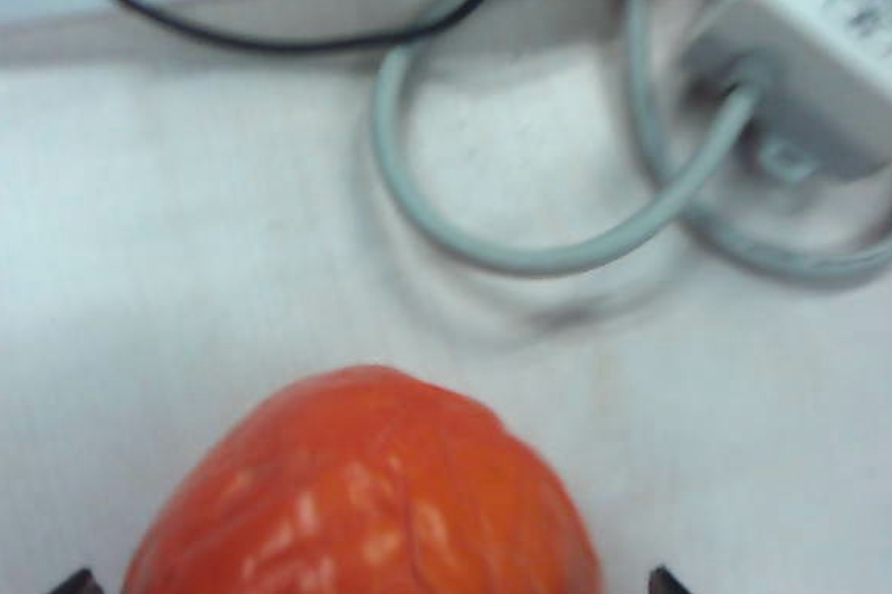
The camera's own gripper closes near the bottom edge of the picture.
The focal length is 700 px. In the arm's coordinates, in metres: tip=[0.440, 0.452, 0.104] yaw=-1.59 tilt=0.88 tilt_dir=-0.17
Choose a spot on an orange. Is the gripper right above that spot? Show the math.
Orange: at (362, 529)
Spot straight below the gripper: (374, 577)
Gap right in the picture ≈ -0.003 m
Gap up in the picture ≈ 0.006 m
Picture right, in the arm's axes = (cos(yaw), sin(yaw)) = (cos(-1.59), sin(-1.59)) = (-0.019, -1.000)
Picture up, in the arm's axes = (-sin(yaw), cos(yaw)) = (1.000, -0.019)
Move = gap right · picture right + gap up · picture up = -0.003 · (-0.019, -1.000) + 0.006 · (1.000, -0.019) = (0.006, 0.003) m
New position = tip + move = (0.440, 0.452) + (0.006, 0.003) = (0.446, 0.455) m
Distance to move = √(0.006² + 0.003²) = 0.007 m
Lined up (within 0.02 m)? 0.007 < 0.02, so yes
